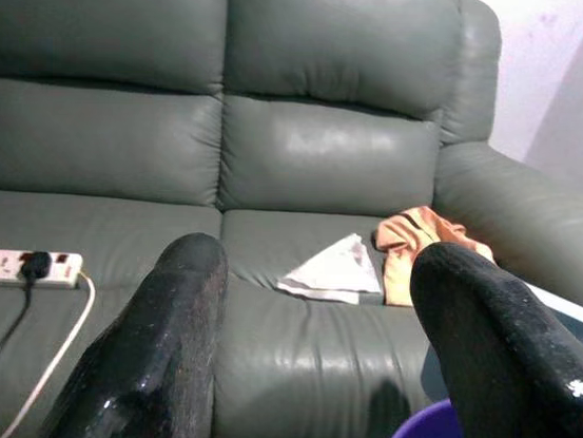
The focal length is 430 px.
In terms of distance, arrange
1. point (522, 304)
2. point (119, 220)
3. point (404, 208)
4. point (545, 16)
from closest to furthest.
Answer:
point (522, 304) < point (119, 220) < point (404, 208) < point (545, 16)

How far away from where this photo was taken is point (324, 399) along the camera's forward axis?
57.1 cm

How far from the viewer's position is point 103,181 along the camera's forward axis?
0.91 meters

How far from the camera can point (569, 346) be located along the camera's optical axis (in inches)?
2.36

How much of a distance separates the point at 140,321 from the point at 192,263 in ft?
0.06

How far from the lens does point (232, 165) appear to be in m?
0.96

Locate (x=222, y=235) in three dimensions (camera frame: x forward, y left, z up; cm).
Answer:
(85.9, 13.8, -3.4)

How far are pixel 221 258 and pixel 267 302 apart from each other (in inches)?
23.37

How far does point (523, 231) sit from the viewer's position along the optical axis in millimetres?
839

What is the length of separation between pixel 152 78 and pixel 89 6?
177 mm

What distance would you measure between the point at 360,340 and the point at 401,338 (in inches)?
2.68

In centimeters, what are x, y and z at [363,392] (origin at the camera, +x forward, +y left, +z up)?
(58.1, -9.8, -23.7)

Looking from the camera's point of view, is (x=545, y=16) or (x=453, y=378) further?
(x=545, y=16)

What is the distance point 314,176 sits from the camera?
3.159 feet

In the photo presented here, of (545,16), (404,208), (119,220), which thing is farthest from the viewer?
(545,16)

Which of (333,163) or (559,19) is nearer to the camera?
(333,163)

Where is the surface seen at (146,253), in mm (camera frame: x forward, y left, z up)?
(752, 258, -61)

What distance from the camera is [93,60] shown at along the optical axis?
0.90 metres

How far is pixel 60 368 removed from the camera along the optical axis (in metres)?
0.53

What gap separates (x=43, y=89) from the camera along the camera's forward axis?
91.2cm

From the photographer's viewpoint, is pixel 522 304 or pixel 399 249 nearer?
pixel 522 304

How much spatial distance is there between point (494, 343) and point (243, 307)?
612mm

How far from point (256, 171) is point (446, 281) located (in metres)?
0.88
